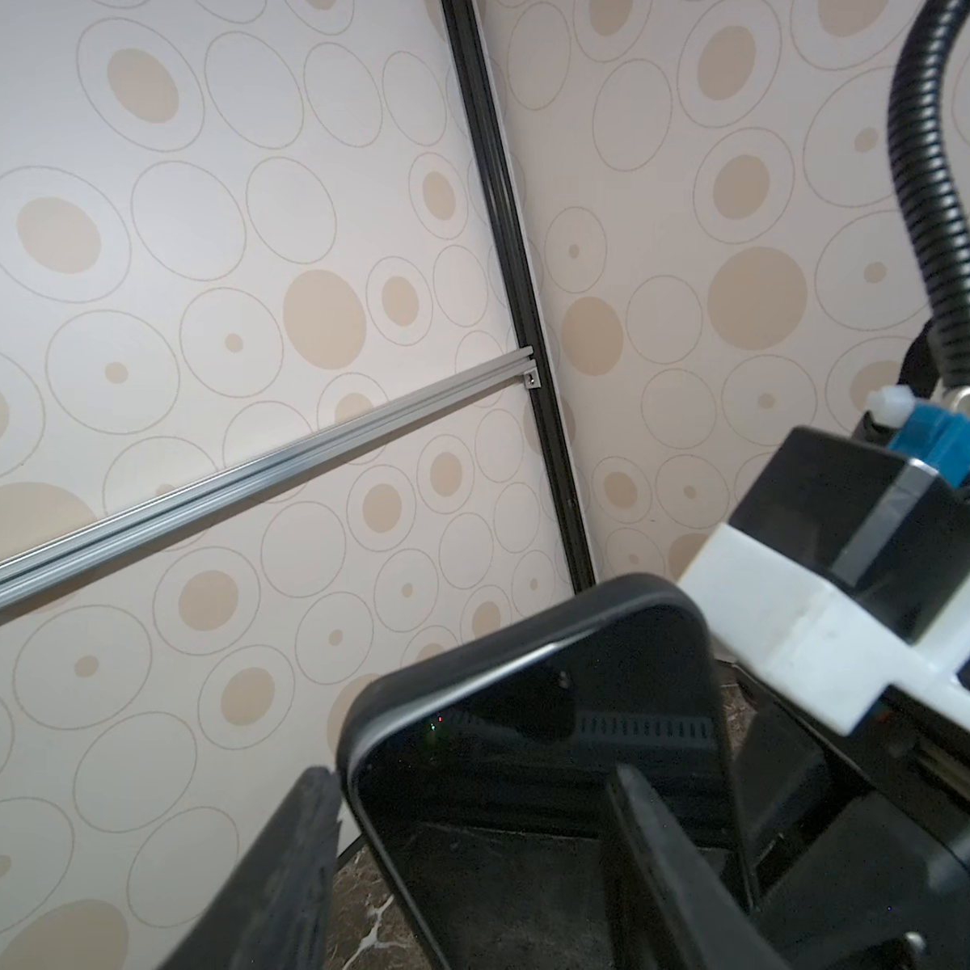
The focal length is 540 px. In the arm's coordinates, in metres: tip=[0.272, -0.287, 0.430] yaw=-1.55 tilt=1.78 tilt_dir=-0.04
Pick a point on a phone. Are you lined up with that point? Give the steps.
Phone: at (537, 756)
Going straight down, the gripper lands at: (463, 799)
Offset right in the picture ~ 0.013 m
Offset up in the picture ~ 0.008 m
Picture right, in the arm's axes = (cos(yaw), sin(yaw)) = (cos(-1.55), sin(-1.55)) = (0.021, -1.000)
Picture up, in the arm's axes = (-sin(yaw), cos(yaw)) = (1.000, 0.021)
Move = offset right * picture right + offset up * picture up = 0.013 * (0.021, -1.000) + 0.008 * (1.000, 0.021) = (0.008, -0.013) m
Target = tip + move = (0.272, -0.287) + (0.008, -0.013) = (0.280, -0.300) m
Length of the move = sqrt(0.008**2 + (-0.013)**2) = 0.015 m
Lined up (within 0.02 m)? 0.015 < 0.02, so yes
